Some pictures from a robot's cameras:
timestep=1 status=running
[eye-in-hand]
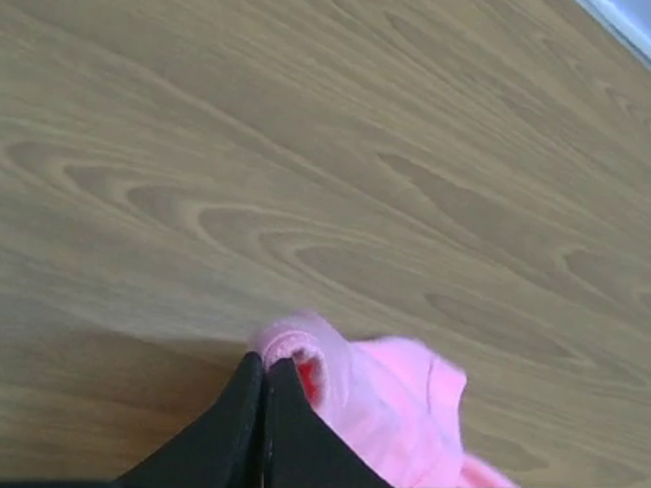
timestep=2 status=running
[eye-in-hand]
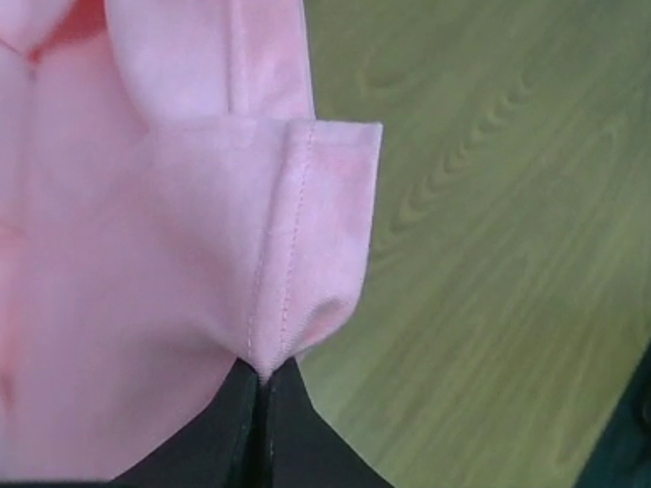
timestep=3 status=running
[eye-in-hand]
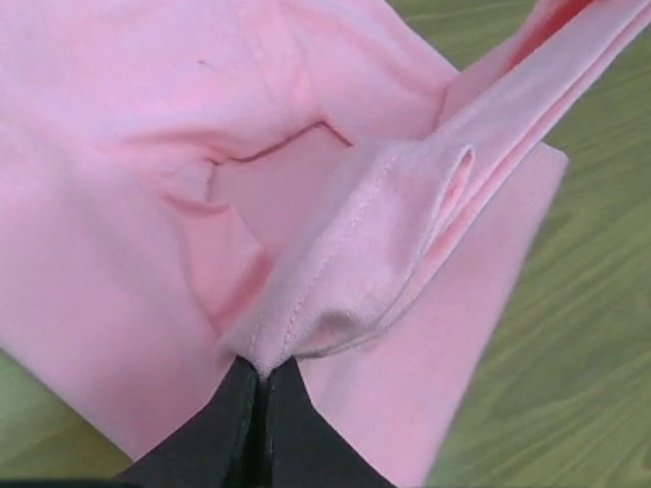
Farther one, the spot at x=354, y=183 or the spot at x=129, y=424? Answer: the spot at x=129, y=424
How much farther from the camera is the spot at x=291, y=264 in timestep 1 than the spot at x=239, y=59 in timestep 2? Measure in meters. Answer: 0.150 m
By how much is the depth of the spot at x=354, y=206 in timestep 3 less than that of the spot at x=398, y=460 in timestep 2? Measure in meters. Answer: 0.180 m
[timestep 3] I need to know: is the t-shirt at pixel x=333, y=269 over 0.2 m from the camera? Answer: no
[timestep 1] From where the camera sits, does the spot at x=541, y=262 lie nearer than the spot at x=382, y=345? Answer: no
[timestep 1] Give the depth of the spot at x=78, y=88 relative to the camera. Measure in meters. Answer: approximately 0.279 m
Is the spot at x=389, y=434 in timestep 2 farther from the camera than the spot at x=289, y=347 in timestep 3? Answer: yes
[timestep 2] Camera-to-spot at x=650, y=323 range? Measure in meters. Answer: approximately 0.472 m
